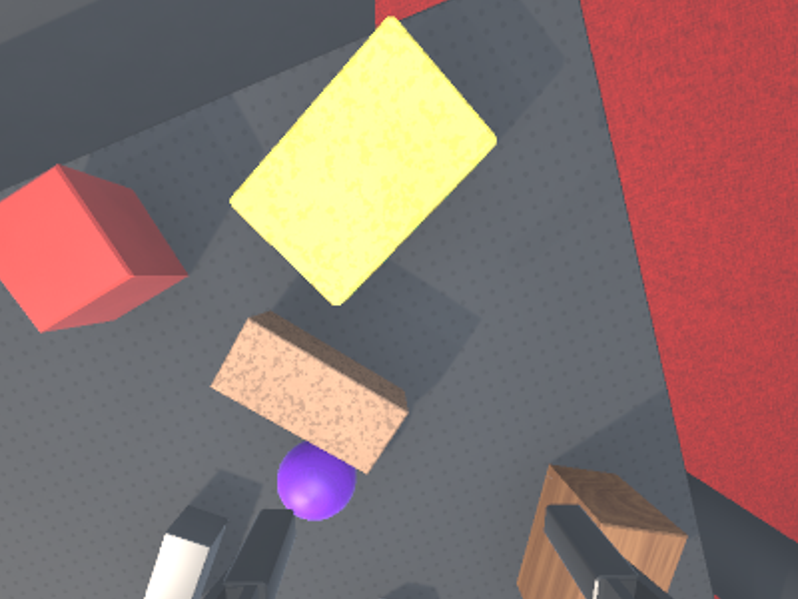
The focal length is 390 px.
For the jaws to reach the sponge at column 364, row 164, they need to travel 1.9 cm left, 11.7 cm up and 8.1 cm forward.
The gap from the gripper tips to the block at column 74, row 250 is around 17.2 cm.
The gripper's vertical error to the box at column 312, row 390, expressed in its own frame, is 1.6 cm up.
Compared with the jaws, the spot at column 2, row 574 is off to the left.
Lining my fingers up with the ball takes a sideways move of 4.5 cm left.
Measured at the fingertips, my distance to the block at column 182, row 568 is 17.7 cm.
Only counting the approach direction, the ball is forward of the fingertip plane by 7.4 cm.
